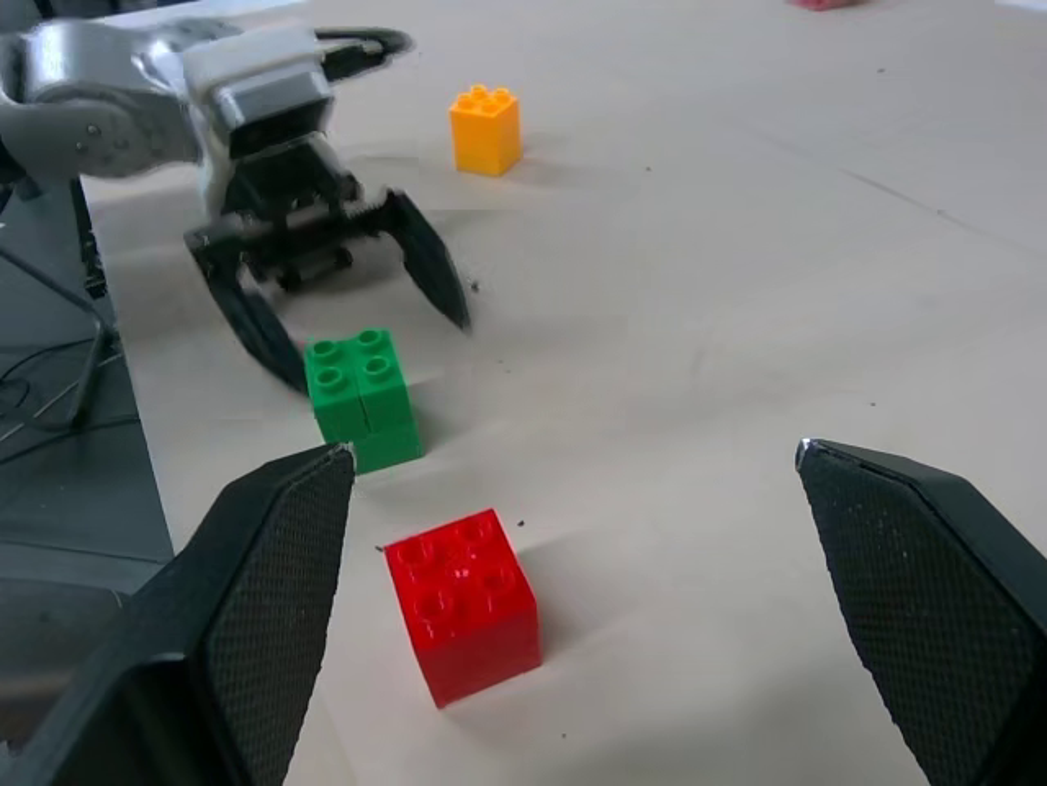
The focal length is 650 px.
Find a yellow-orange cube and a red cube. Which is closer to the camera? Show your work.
Yellow-orange cube: at (485, 115), depth ~ 35.7 cm
Red cube: at (463, 590), depth ~ 15.2 cm
Depths: 15.2 < 35.7
Closer to the camera: red cube
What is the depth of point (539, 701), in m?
0.165
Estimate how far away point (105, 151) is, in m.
0.281
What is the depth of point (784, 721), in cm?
15.3
